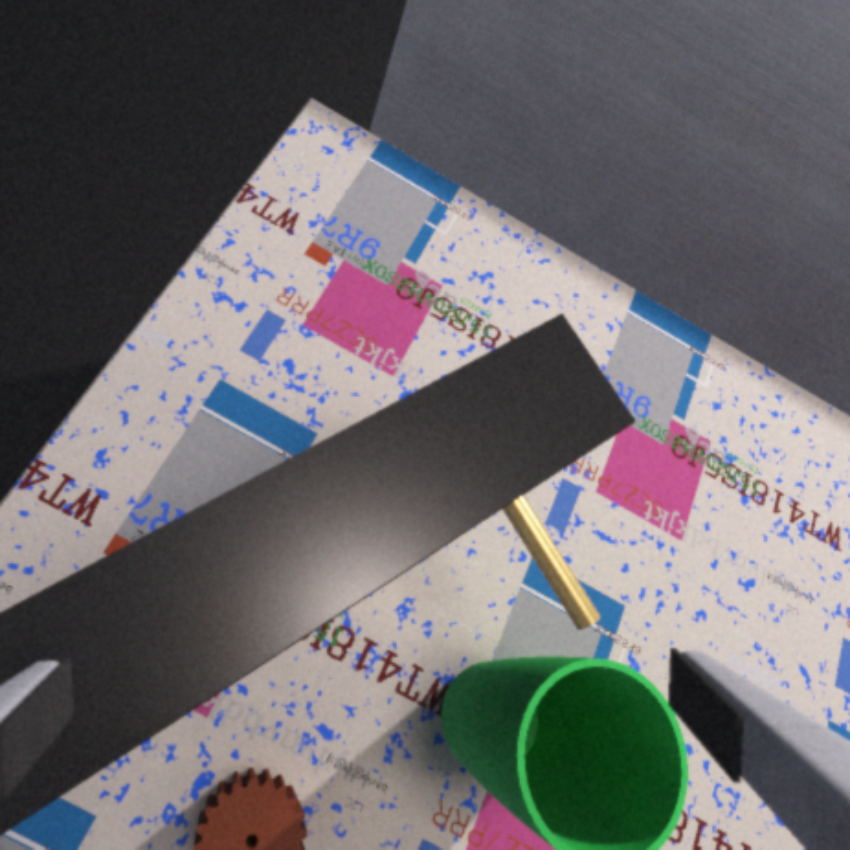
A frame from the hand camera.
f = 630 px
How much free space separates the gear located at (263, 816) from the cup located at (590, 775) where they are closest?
7.3 centimeters

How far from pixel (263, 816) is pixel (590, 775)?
14.3 centimeters

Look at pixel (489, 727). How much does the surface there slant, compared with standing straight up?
3°

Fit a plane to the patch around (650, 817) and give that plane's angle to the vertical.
1°

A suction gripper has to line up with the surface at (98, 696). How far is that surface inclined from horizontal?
0°

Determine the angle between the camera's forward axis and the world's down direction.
24°

